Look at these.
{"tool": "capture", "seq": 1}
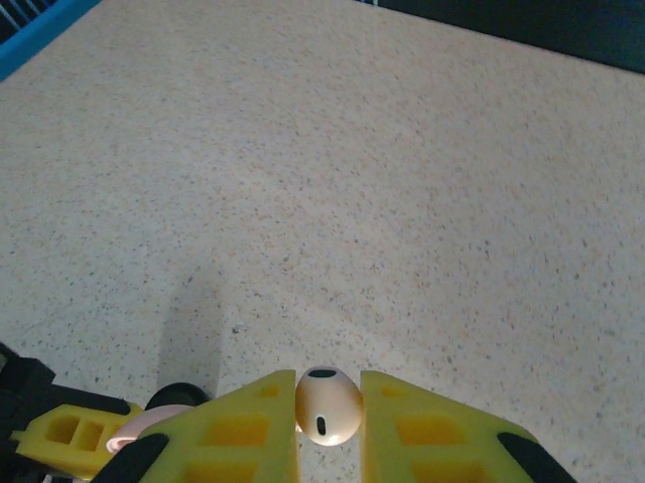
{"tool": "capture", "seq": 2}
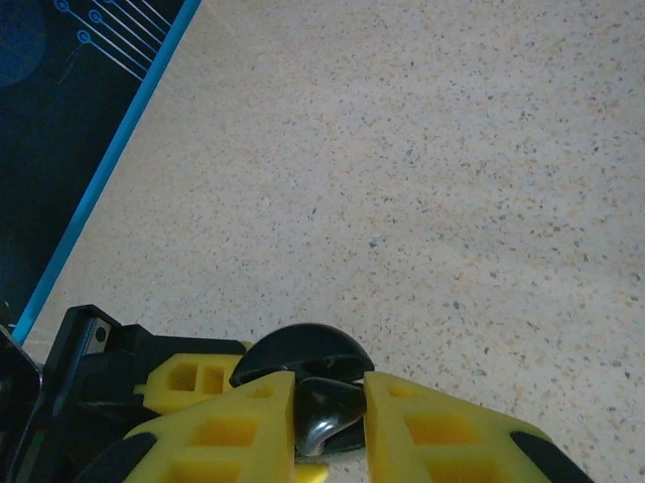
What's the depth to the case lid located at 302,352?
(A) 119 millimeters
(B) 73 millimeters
A
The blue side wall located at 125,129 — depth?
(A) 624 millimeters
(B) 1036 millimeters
A
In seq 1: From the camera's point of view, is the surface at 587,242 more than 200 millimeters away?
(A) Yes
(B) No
A
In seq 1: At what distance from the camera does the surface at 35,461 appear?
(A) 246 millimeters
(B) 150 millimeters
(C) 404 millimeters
B
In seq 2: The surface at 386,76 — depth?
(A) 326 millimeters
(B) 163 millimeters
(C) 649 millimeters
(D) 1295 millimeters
A
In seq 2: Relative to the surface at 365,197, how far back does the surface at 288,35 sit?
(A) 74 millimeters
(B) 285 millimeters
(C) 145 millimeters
C
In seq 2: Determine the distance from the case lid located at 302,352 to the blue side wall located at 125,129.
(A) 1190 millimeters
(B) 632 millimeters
B
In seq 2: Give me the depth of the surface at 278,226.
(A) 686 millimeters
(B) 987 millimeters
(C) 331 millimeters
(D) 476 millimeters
C
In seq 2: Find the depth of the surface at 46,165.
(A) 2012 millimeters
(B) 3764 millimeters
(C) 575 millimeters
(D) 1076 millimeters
C
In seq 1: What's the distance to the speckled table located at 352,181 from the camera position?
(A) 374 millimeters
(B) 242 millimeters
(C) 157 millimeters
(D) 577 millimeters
A
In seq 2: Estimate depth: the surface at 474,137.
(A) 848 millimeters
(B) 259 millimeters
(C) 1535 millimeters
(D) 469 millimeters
B
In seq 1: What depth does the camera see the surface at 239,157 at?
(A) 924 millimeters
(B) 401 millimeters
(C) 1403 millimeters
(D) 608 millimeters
B
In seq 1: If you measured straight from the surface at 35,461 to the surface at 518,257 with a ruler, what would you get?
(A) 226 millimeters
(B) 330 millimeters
B
